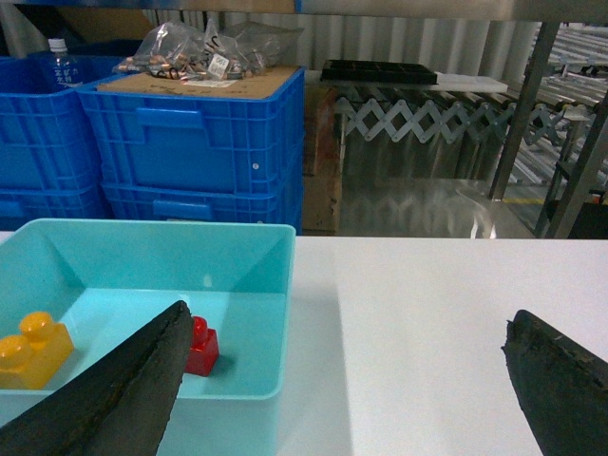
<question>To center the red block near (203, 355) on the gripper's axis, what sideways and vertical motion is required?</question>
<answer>11.1 cm left, then 20.9 cm down.</answer>
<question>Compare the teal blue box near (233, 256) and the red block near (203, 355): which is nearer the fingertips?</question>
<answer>The red block.</answer>
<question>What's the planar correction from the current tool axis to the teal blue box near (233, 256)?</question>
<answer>10.6 cm left, then 18.4 cm down.</answer>
